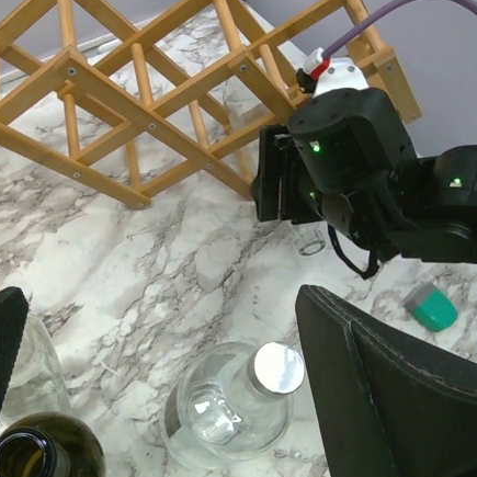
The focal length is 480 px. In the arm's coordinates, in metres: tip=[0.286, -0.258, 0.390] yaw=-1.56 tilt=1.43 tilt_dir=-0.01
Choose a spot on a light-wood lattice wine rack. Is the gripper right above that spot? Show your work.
Light-wood lattice wine rack: at (80, 81)
Spot straight below the gripper: (110, 454)
Offset right in the image ~ -0.053 m
Offset up in the image ~ 0.262 m
Image right, in the arm's axes = (cos(yaw), sin(yaw)) = (cos(-1.56), sin(-1.56)) = (0.011, -1.000)
Image up, in the arm's axes = (-sin(yaw), cos(yaw)) = (1.000, 0.011)
Move = offset right * image right + offset up * image up = -0.053 * (0.011, -1.000) + 0.262 * (1.000, 0.011) = (0.261, 0.056) m
New position = tip + move = (0.286, -0.258) + (0.261, 0.056) = (0.547, -0.202) m
Length of the move = sqrt(0.261**2 + 0.056**2) = 0.267 m
Lined up (within 0.02 m)? 0.267 >= 0.02, so no
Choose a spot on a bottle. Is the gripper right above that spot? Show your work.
Bottle: at (225, 416)
Spot straight below the gripper: (110, 454)
Offset right in the image ~ 0.074 m
Offset up in the image ~ 0.005 m
Image right, in the arm's axes = (cos(yaw), sin(yaw)) = (cos(-1.56), sin(-1.56)) = (0.011, -1.000)
Image up, in the arm's axes = (-sin(yaw), cos(yaw)) = (1.000, 0.011)
Move = offset right * image right + offset up * image up = 0.074 * (0.011, -1.000) + 0.005 * (1.000, 0.011) = (0.006, -0.074) m
New position = tip + move = (0.286, -0.258) + (0.006, -0.074) = (0.292, -0.332) m
Length of the move = sqrt(0.006**2 + (-0.074)**2) = 0.074 m
Lined up (within 0.02 m)? 0.074 >= 0.02, so no
